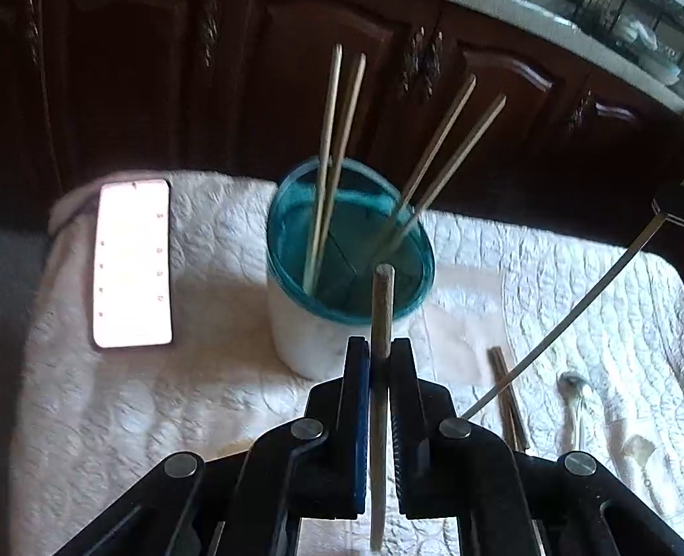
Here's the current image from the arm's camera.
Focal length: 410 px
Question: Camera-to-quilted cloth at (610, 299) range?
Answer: about 45.9 cm

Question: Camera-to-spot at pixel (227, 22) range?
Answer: about 61.2 cm

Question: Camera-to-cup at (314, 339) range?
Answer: about 27.0 cm

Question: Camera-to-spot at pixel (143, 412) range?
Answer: about 27.1 cm

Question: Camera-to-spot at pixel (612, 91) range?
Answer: about 74.7 cm

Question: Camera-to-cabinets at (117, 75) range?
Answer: about 65.0 cm

